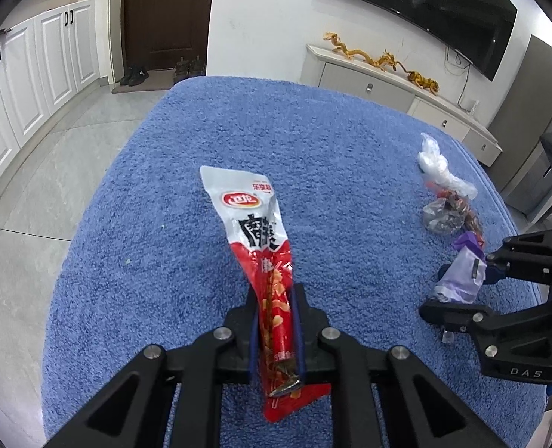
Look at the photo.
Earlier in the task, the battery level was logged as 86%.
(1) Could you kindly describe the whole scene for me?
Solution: A blue, textured tabletop fills most of the view, with a red and white packet between black gripper jaws at the bottom. On the right, another black robotic gripper is near some crumpled wrappers. Behind the table are a pale tiled floor, white cabinets, a dark door and a dark screen on the wall.
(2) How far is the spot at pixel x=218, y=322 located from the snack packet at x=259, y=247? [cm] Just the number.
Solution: 4.9
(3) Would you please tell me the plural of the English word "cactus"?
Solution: Cacti or cactuses
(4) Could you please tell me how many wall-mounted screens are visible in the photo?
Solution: There is one wall-mounted screen in view.
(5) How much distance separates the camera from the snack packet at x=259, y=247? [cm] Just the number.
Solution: 11.2
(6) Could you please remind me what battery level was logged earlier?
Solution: The battery level logged earlier was 86%.
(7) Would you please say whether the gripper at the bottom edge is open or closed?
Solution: Nearly closed, around a packet
